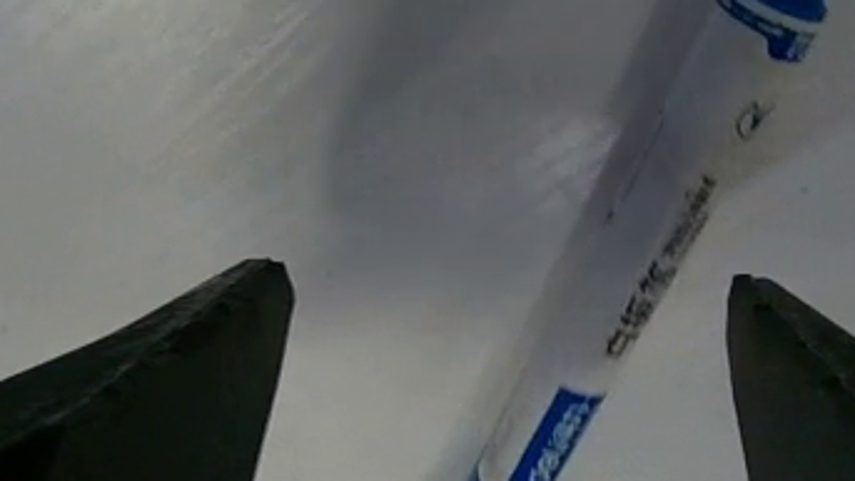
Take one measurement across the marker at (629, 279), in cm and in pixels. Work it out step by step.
Physical size ≈ 1.4 cm
Opposite edges: (587, 258), (662, 297)
Apparent size = √((662 - 587)² + (297 - 258)²) = 85 px
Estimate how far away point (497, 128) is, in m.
0.158
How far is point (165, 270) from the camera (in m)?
0.173
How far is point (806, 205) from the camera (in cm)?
16.6
